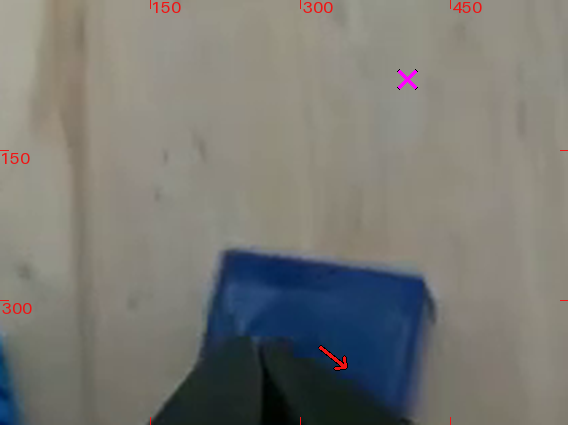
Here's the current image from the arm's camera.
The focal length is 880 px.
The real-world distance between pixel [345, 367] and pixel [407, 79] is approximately 59 mm.
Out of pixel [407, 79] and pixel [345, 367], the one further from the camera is pixel [407, 79].
